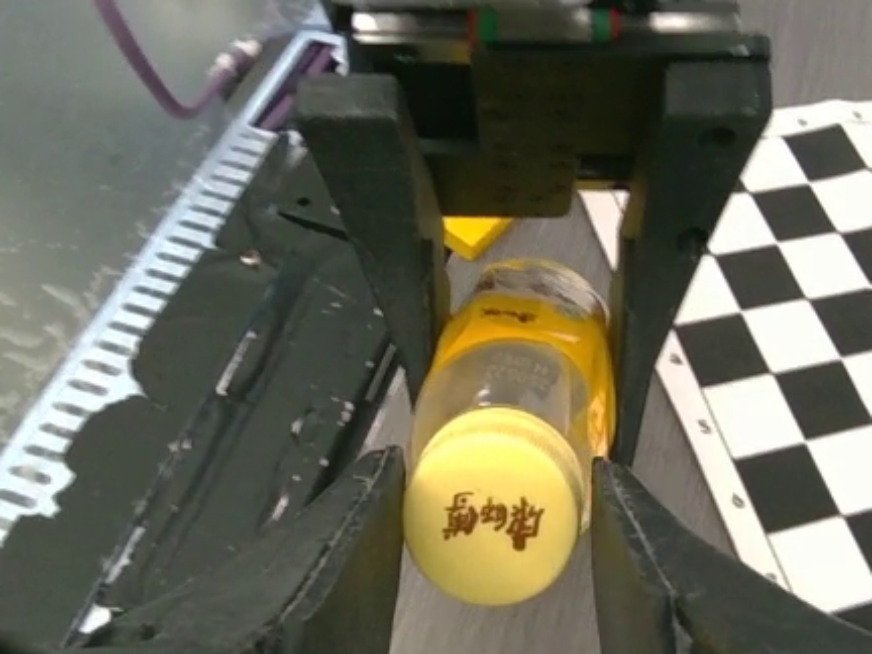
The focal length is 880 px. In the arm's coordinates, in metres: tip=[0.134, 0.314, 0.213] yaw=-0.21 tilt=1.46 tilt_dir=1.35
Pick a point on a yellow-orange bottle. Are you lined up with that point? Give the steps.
Yellow-orange bottle: at (515, 404)
Going straight down, the gripper lands at: (493, 476)
Error right in the image ≈ 0.004 m
Error up in the image ≈ 0.014 m
Image right, in the arm's axes = (cos(yaw), sin(yaw)) = (cos(-0.21), sin(-0.21)) = (0.978, -0.208)
Image up, in the arm's axes = (-sin(yaw), cos(yaw)) = (0.208, 0.978)
Move = error right × image right + error up × image up = 0.004 × (0.978, -0.208) + 0.014 × (0.208, 0.978) = (0.007, 0.013) m
Goal = tip + move = (0.134, 0.314) + (0.007, 0.013) = (0.141, 0.327) m
Distance to move = √(0.007² + 0.013²) = 0.015 m
Lined up (within 0.02 m)? 0.015 < 0.02, so yes
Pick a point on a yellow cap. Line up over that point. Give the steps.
Yellow cap: at (497, 475)
Going straight down, the gripper lands at: (493, 476)
Error right in the image ≈ 0.000 m
Error up in the image ≈ -0.002 m
Image right, in the arm's axes = (cos(yaw), sin(yaw)) = (cos(-0.21), sin(-0.21)) = (0.978, -0.208)
Image up, in the arm's axes = (-sin(yaw), cos(yaw)) = (0.208, 0.978)
Move = error right × image right + error up × image up = 0.000 × (0.978, -0.208) + (-0.002) × (0.208, 0.978) = (0.000, -0.002) m
Goal = tip + move = (0.134, 0.314) + (0.000, -0.002) = (0.134, 0.312) m
Distance to move = √(0.000² + (-0.002)²) = 0.002 m
Lined up already (within 0.02 m)? 0.002 < 0.02, so yes
